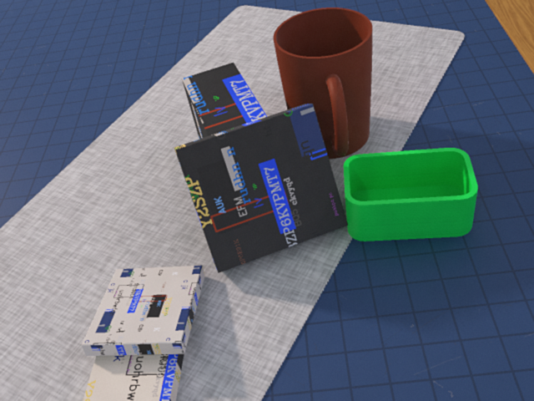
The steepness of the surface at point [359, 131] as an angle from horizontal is 87°.
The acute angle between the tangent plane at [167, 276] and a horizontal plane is 11°.
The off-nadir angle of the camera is 46°.
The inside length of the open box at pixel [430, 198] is 8.0 cm.
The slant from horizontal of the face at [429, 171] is 90°.
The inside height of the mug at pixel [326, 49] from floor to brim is 9.6 cm.
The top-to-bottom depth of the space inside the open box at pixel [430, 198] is 3.3 cm.
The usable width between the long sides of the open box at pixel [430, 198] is 4.5 cm.
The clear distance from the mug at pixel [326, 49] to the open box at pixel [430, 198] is 0.8 cm.
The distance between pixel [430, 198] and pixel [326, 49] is 17.0 cm.
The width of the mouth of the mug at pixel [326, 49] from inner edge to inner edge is 7.0 cm.
